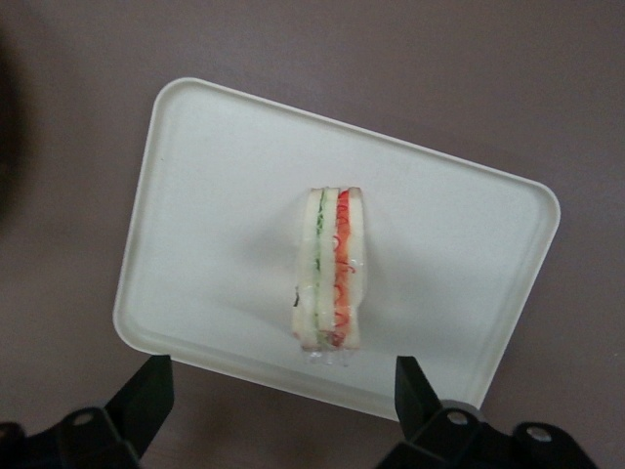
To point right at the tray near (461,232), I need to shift 151 mm to the right and 27 mm up.
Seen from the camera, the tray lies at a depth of 356 mm.
